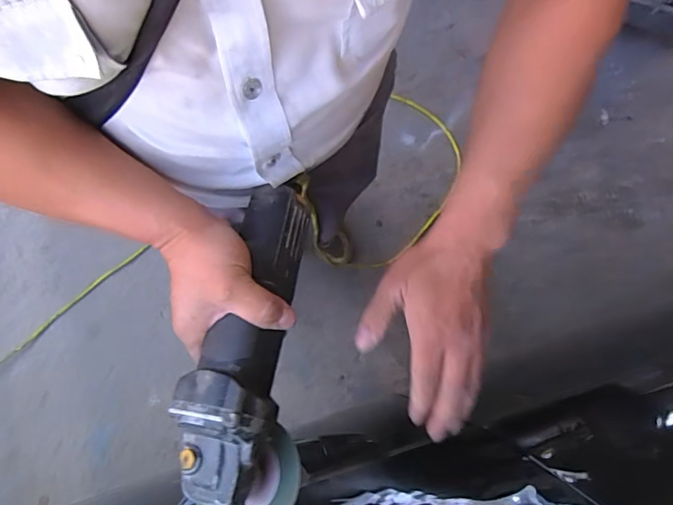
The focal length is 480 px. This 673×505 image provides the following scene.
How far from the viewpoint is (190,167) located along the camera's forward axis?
1.268ft

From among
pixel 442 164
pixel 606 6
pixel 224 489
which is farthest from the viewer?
pixel 442 164

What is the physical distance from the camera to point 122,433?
3.924 feet

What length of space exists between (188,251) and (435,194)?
1.175m

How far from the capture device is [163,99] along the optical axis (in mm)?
313

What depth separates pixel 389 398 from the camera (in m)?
1.316

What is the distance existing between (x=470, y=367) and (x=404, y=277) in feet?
0.296

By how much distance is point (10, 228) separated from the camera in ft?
4.366

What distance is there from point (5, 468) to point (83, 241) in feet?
2.133

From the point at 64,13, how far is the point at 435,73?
1546mm

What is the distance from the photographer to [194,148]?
356 millimetres

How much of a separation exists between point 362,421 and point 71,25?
121.7 centimetres

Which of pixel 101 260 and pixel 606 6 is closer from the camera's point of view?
pixel 606 6

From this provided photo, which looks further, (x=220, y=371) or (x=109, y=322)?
(x=109, y=322)

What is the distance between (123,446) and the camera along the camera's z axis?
1.179m

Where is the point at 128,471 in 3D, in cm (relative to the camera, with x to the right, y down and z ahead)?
(-52.9, 55.8, 114.5)

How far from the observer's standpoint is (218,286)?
0.339 m

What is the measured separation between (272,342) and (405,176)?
1168 millimetres

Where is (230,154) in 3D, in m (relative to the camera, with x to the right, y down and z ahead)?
(-0.081, -0.074, 0.366)

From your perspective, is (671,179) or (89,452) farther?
(671,179)

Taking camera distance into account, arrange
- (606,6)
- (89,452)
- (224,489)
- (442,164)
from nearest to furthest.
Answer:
(224,489)
(606,6)
(89,452)
(442,164)

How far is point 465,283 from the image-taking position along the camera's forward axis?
0.398m

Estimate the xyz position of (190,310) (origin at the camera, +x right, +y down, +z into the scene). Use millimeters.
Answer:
(-111, 44, 353)
